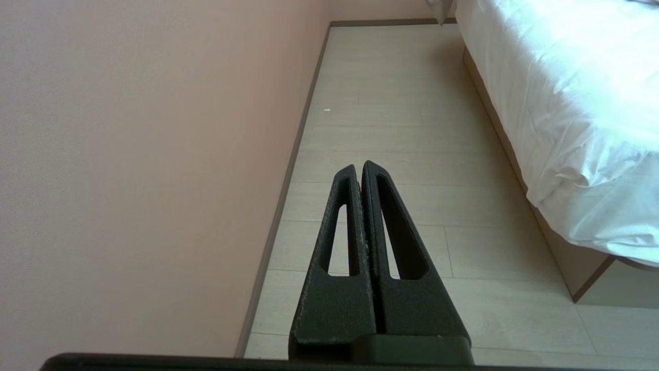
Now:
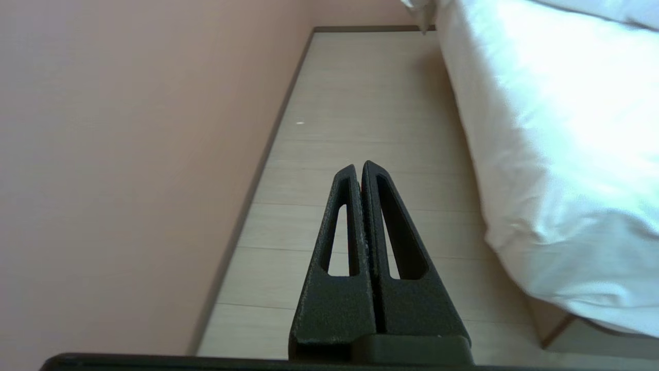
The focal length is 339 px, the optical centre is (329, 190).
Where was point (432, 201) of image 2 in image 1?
[460, 178]
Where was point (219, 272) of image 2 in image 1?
[268, 241]
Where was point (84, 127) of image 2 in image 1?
[187, 89]
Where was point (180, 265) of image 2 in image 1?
[243, 227]
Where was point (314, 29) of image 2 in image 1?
[330, 23]
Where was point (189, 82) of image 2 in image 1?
[249, 61]
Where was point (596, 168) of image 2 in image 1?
[636, 118]
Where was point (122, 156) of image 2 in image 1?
[209, 120]
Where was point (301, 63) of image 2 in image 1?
[323, 55]
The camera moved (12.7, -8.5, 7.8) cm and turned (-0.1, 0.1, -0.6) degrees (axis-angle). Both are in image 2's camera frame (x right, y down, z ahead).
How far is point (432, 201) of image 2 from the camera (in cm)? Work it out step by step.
Same point in image 1: (460, 178)
Lens distortion: small
Without the rotation = (460, 178) rotated by (0.1, -0.1, 0.6) degrees = (459, 179)
Shift in x = 459 − 432 = 27 px
Pixels from centre = 459 − 329 = 130 px
Depth = (focal length × move right − pixels from centre × move ahead) / shift = (339 × 12.7 − 130 × 7.8) / 27 = (4305.3 − 1014) / 27 = 3291.3 / 27 = 121.9 cm
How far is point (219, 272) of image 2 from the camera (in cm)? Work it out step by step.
Same point in image 1: (268, 241)
Lens distortion: small
Without the rotation = (268, 241) rotated by (0.1, -0.1, 0.6) degrees = (267, 240)
Shift in x = 267 − 219 = 48 px
Pixels from centre = 267 − 329 = -62 px
Depth = (focal length × move right − pixels from centre × move ahead) / shift = (339 × 12.7 − (-62) × 7.8) / 48 = (4305.3 − (-483.6)) / 48 = 4788.9 / 48 = 99.8 cm
